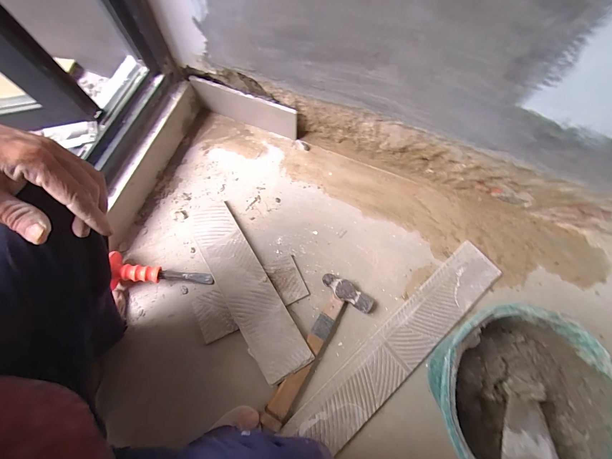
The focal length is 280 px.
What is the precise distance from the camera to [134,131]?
0.552 m

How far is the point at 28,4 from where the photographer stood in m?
0.570

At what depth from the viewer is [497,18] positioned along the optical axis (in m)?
0.326

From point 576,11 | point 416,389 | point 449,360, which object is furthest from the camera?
point 416,389

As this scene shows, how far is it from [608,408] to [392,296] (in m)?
0.341

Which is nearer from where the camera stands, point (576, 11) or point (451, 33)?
point (576, 11)

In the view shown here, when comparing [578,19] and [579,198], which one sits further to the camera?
[579,198]

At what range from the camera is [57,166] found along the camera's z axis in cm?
23.5

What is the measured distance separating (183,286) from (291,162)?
0.371 metres

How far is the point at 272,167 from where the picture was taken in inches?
26.42

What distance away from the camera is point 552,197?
58.4cm

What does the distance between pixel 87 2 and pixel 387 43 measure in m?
0.555

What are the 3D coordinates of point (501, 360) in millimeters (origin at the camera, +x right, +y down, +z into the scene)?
(327, 219, 461)

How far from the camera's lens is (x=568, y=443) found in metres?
0.424

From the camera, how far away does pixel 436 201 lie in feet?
2.173

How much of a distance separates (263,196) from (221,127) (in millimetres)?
210

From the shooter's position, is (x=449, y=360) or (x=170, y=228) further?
(x=170, y=228)

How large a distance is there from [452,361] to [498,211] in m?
0.425

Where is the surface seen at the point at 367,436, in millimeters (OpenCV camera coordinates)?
(115, 388, 518)

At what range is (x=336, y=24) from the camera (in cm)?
40.0

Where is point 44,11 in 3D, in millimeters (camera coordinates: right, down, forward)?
(-544, -453, 575)

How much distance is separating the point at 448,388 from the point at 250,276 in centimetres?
38.6

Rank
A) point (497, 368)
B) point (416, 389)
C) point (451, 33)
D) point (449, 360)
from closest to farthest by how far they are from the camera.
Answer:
point (451, 33)
point (449, 360)
point (497, 368)
point (416, 389)
